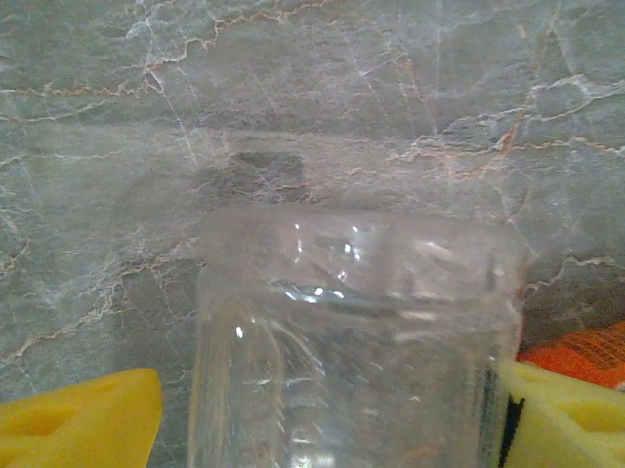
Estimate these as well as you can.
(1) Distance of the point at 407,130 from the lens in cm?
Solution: The camera is 11.3 centimeters from the point at 407,130.
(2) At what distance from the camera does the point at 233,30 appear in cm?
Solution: Its depth is about 10.3 centimeters.
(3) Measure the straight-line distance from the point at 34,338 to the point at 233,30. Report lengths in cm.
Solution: Estimated: 10.1 centimeters.
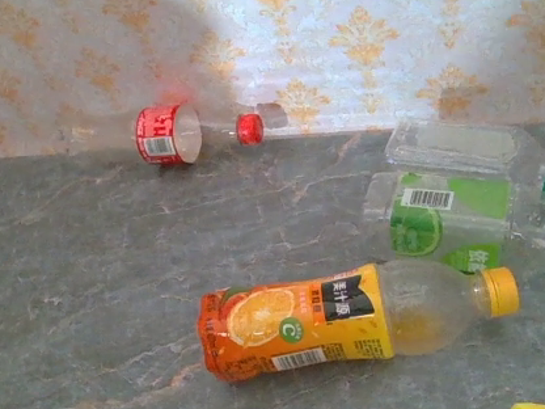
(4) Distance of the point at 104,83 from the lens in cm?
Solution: The camera is 56.5 centimeters from the point at 104,83.
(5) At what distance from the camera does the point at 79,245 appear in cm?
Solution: Its depth is about 51.3 centimeters.
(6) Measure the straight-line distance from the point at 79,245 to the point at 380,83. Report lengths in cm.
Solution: Estimated: 33.7 centimeters.
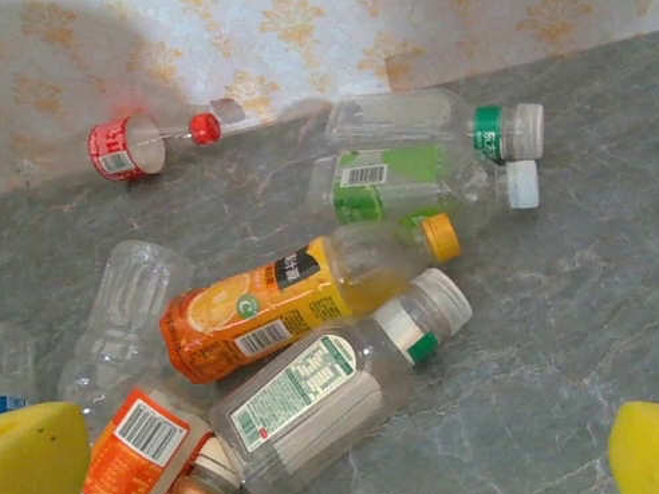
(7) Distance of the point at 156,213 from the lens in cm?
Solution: The camera is 52.1 centimeters from the point at 156,213.
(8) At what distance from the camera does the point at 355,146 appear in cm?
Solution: Its depth is about 39.0 centimeters.
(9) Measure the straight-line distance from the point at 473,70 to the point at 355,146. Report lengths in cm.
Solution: Estimated: 16.8 centimeters.
